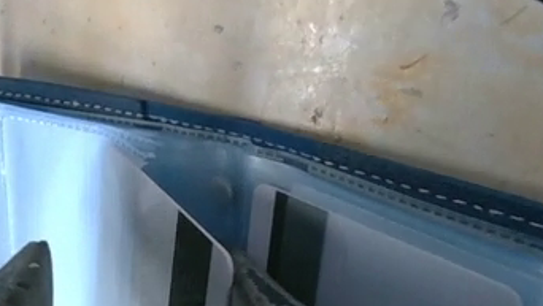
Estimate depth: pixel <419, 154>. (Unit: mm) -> 127 mm
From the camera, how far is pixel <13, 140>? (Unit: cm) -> 16.9 cm
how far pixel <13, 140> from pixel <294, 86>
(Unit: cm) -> 7.7 cm
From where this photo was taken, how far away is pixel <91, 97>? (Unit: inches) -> 6.3 in
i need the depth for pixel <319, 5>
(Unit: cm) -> 13.1 cm
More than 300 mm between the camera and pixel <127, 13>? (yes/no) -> no
